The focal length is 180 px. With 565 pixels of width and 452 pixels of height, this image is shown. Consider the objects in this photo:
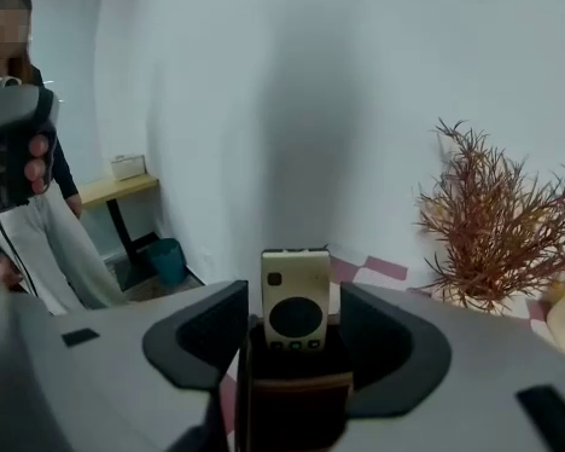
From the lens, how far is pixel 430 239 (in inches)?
10.78

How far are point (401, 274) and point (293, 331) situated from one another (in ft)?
0.99

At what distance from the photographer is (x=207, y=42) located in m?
0.36

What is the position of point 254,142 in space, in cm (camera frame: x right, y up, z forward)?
(-7.2, 20.7, 42.0)

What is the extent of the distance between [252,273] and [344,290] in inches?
25.28

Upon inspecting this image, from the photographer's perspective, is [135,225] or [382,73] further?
[135,225]

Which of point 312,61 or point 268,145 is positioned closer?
point 312,61

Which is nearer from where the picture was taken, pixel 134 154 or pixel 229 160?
pixel 229 160

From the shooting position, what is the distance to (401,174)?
0.26 metres

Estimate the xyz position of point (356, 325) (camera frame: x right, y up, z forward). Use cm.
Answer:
(3.4, -4.8, 7.9)

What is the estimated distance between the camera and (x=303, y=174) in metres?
0.38

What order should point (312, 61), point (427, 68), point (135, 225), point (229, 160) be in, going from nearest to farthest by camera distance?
point (427, 68), point (312, 61), point (229, 160), point (135, 225)

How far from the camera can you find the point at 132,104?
938 millimetres

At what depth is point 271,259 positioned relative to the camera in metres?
0.11

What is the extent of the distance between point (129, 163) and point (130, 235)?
707 mm

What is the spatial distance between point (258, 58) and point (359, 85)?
0.799ft

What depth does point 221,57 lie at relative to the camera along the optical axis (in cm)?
35.8

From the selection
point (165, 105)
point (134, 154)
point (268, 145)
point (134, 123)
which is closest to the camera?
point (268, 145)

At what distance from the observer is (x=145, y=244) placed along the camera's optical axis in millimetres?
1513

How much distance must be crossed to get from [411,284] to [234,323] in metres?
0.34

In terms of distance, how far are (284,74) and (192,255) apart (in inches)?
42.87

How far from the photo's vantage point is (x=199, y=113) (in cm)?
50.4

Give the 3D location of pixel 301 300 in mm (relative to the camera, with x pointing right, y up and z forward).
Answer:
(11, -45, 108)
